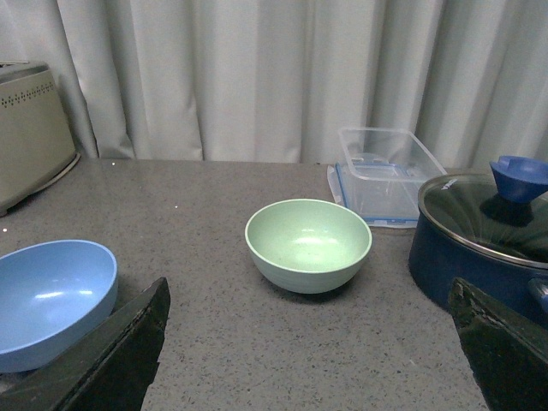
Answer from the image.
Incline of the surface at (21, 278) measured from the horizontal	68°
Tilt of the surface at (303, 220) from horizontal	65°
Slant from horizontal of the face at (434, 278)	86°
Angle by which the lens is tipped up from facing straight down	61°
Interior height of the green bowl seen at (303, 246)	56 millimetres
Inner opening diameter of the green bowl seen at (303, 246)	132 millimetres
